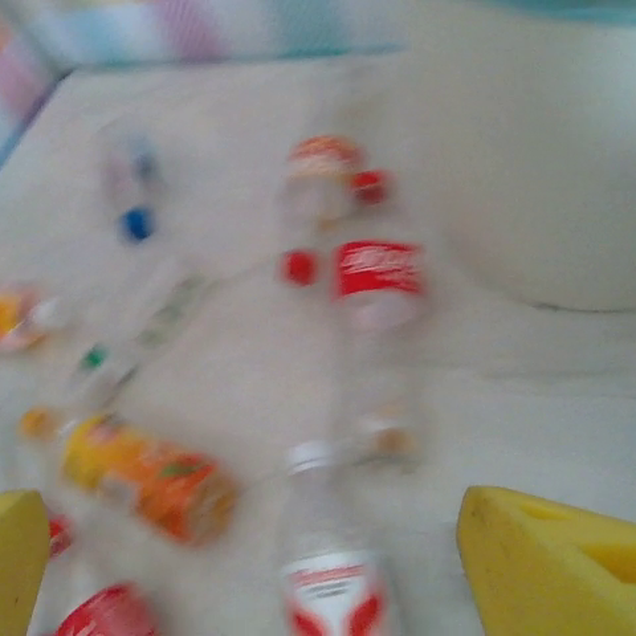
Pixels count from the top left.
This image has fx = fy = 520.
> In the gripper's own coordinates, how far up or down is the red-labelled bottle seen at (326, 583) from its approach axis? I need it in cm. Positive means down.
+18.3
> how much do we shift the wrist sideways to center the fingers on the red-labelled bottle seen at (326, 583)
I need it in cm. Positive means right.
+4.4
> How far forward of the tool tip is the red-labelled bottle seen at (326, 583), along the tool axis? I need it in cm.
12.4
